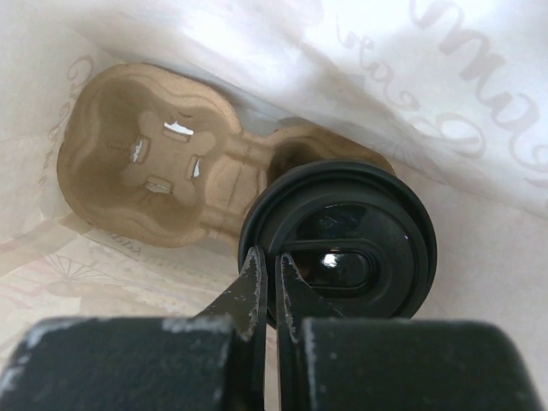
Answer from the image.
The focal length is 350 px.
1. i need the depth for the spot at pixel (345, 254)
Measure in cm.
14.3
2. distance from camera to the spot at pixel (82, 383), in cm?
3.0
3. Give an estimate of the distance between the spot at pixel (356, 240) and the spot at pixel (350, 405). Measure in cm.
11.3
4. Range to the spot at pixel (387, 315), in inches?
5.8
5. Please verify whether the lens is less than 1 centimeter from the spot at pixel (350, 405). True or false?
false
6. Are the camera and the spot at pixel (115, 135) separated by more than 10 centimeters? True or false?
true
